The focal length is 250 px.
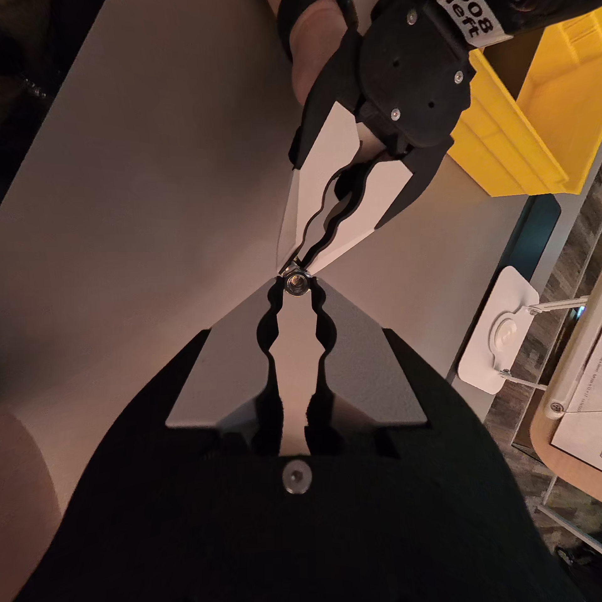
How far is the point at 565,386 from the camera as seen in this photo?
31.7cm

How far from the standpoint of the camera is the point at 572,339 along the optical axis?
0.343m

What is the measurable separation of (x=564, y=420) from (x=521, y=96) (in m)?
0.476

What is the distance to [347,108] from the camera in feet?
0.463

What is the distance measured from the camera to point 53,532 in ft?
0.657

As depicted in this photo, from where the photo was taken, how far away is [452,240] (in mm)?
390

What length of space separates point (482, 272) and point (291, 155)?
1.363ft

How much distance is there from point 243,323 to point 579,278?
325.1cm

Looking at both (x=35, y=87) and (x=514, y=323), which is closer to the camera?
(x=35, y=87)

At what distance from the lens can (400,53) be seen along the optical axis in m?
0.134

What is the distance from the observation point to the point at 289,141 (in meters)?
0.264

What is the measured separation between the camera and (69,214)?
202 mm

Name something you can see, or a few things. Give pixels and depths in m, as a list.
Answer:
- white bracket (498, 335): 0.467 m
- nut (302, 289): 0.151 m

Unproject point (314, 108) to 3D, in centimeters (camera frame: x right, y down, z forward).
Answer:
(0.7, -10.4, 13.7)

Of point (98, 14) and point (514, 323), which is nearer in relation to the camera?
point (98, 14)

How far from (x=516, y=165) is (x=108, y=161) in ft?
1.474

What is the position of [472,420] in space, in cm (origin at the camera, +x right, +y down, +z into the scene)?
(4.3, 3.0, 6.4)

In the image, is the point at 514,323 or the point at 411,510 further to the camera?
the point at 514,323
